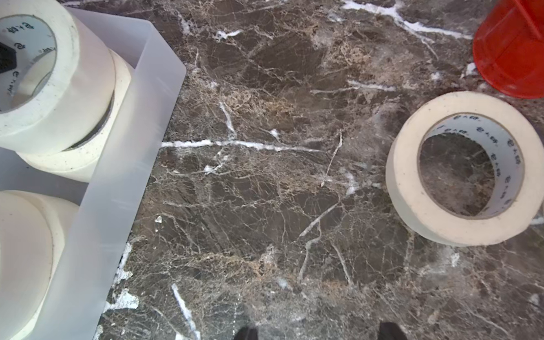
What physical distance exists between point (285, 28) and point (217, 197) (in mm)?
178

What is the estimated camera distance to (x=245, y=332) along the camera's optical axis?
90 millimetres

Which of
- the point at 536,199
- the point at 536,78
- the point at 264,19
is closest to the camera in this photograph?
the point at 536,199

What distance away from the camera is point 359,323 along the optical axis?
0.704 feet

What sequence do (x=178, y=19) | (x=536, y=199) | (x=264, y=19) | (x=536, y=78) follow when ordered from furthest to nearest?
(x=178, y=19) → (x=264, y=19) → (x=536, y=78) → (x=536, y=199)

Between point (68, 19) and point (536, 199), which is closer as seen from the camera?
point (536, 199)

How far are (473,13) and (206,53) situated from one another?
27.7 cm

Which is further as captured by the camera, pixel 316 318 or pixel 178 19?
pixel 178 19

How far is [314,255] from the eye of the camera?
0.773 ft

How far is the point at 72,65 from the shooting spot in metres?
0.232

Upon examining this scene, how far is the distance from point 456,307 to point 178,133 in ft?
0.963

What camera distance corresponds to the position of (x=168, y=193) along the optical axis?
0.278m

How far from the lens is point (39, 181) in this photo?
0.306 meters

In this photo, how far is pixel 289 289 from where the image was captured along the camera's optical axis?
0.233 metres

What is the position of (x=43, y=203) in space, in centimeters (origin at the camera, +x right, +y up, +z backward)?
(-18.5, -2.7, -25.4)

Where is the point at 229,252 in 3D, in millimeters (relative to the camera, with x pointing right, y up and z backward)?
(-36, -70, -252)

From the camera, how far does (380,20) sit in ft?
0.914

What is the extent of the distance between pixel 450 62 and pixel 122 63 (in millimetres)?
307

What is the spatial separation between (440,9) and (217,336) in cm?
36.2

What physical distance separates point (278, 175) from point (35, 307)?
206 millimetres

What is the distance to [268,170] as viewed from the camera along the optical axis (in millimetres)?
263

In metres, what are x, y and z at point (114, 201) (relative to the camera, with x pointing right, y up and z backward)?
(-0.129, -0.025, -0.251)
